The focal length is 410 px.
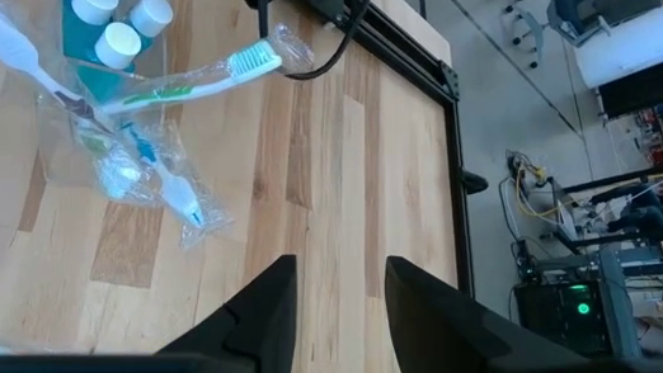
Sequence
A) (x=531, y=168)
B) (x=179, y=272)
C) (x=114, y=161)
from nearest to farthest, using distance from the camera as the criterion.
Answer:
(x=114, y=161)
(x=179, y=272)
(x=531, y=168)

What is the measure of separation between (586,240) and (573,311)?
46.03 inches

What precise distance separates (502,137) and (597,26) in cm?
205.2

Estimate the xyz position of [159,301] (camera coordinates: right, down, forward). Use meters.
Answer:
(-0.139, 0.093, 0.318)

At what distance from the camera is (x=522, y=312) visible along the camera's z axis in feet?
9.737

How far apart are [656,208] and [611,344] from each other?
61.80 inches

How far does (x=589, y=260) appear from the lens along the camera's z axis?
307.9 cm

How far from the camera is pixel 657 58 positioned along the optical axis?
5.127 metres

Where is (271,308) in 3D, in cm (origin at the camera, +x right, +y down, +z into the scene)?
(-1.1, 2.2, 7.2)

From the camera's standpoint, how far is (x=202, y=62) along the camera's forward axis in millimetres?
413

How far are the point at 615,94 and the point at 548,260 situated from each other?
3514mm

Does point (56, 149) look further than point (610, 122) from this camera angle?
No

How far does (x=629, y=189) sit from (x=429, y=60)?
3934 mm

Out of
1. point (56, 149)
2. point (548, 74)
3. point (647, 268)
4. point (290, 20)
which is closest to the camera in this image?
point (56, 149)

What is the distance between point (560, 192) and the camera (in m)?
3.923

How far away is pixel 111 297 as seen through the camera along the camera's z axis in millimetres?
293

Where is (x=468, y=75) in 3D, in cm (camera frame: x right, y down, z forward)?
(109.0, -89.3, 343.2)

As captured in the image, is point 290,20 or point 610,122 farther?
point 610,122

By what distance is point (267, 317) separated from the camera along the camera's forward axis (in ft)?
0.223

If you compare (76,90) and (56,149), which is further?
(56,149)

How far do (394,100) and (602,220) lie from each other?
4080 mm

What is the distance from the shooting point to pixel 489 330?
6.7cm

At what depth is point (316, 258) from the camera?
0.458 metres
